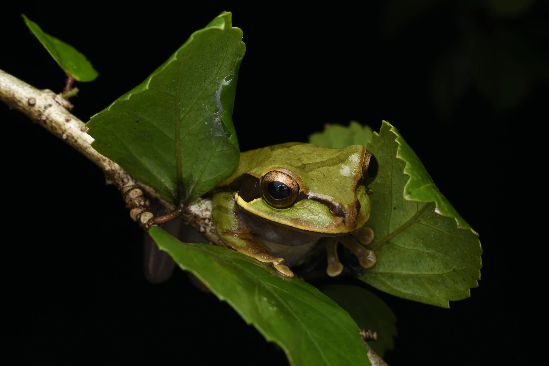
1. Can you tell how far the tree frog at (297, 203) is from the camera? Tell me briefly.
It's about 11.4 cm away.
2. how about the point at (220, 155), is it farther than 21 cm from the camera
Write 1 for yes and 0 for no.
0
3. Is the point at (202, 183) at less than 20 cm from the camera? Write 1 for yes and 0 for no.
1
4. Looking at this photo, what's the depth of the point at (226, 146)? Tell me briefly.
11.5 cm or so.
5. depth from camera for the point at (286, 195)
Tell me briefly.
Around 11.4 cm.
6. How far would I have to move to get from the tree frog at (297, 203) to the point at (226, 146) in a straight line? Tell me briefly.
Around 1.5 cm, point to point.
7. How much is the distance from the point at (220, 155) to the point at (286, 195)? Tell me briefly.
That's roughly 1.3 cm.
